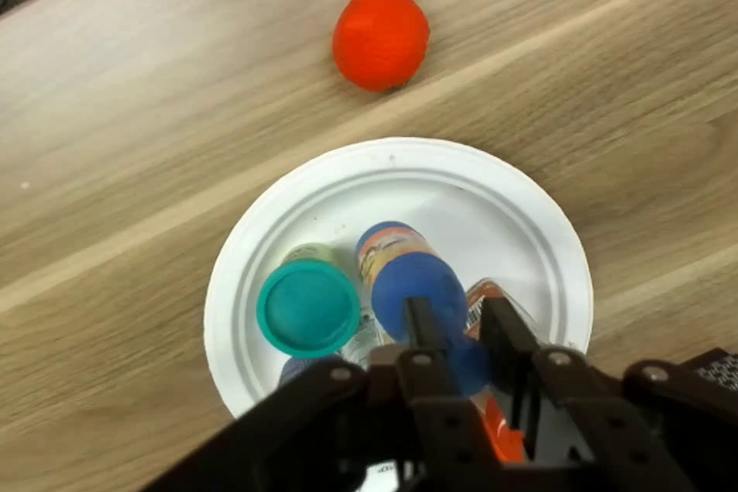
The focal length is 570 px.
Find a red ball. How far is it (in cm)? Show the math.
Position in the image: (381, 39)
Edge pixels: (340, 16), (421, 63)
Apparent size = √((421 - 340)² + (63 - 16)²) = 94 px
Actual size ≈ 4.3 cm
Distance from the camera = focal length × actual size / apparent size = 570 × 4.3 / 94 = 26.1 cm
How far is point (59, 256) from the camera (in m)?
0.321
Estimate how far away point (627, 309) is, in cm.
34.6
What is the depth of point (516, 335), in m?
0.143
